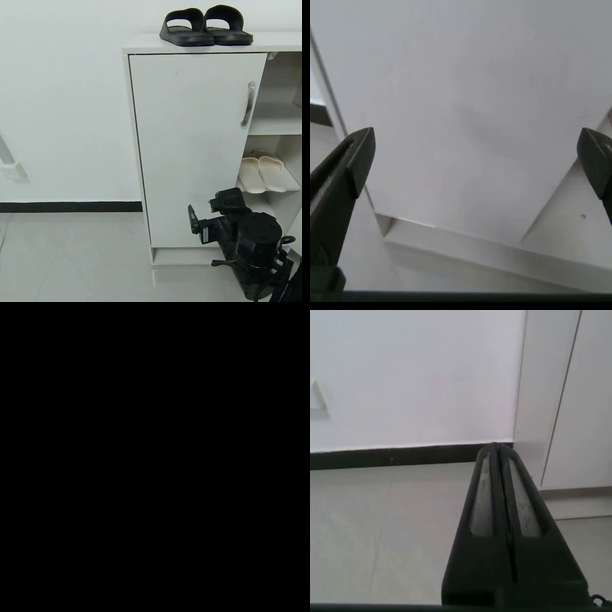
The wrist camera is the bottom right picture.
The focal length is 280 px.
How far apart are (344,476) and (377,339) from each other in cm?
36.8

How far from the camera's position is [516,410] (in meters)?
0.688

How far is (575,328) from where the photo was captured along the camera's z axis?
34.7 centimetres

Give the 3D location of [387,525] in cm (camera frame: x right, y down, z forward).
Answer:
(-17.2, 15.2, 64.6)

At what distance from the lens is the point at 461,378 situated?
0.628 meters

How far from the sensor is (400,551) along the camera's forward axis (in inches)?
23.75

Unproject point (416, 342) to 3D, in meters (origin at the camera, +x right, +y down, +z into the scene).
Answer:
(-0.092, -0.247, 0.575)

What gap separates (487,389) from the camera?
2.126 feet

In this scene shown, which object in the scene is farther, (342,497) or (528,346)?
(342,497)

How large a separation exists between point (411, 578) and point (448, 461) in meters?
0.320

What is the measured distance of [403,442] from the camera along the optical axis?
726mm

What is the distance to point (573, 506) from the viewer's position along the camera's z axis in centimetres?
64.8

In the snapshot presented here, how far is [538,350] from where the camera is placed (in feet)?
1.594

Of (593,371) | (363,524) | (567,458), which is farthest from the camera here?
(363,524)

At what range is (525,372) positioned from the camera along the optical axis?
0.580 metres

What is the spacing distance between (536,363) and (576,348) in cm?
14.2

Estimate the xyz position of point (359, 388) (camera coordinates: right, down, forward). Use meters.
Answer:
(-0.228, -0.164, 0.629)

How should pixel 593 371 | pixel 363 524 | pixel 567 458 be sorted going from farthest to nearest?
1. pixel 363 524
2. pixel 567 458
3. pixel 593 371

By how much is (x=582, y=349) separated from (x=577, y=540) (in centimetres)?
42.9

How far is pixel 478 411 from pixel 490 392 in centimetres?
5.6

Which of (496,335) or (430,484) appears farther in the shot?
(430,484)

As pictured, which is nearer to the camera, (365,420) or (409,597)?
(409,597)

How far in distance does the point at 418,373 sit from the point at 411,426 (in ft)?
0.455
